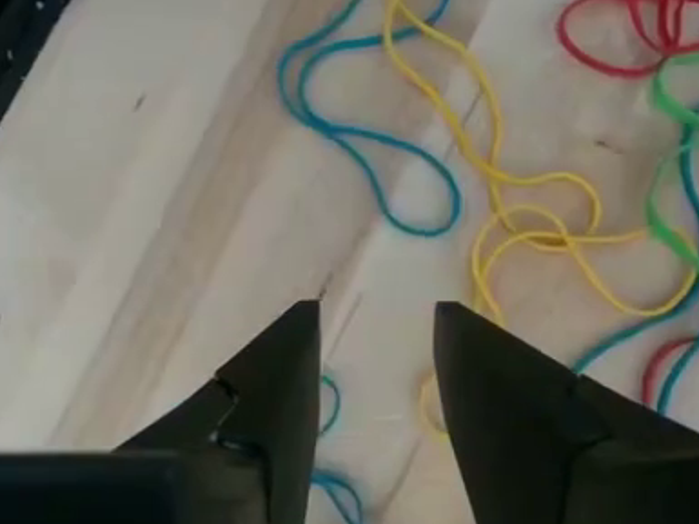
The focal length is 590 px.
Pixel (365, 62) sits 0.21 metres from the camera.
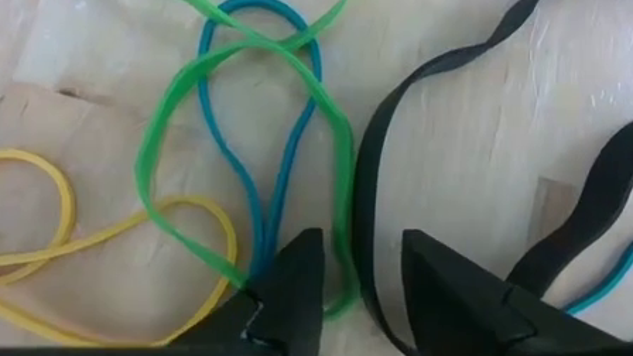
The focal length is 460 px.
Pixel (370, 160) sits 0.11 metres from the camera.
